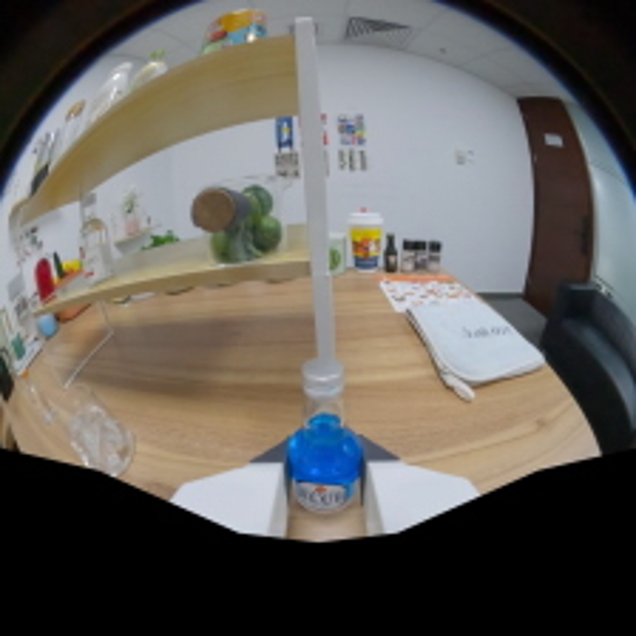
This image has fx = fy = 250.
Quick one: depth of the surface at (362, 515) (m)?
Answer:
It's roughly 0.141 m from the lens.
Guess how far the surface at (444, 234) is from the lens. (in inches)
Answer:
It's 73.5 in away.
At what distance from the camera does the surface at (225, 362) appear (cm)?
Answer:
It's 32.3 cm away.
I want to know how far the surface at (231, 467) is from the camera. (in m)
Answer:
Approximately 0.184 m.
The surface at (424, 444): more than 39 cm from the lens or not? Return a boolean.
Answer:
false
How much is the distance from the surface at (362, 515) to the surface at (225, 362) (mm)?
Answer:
~259 mm
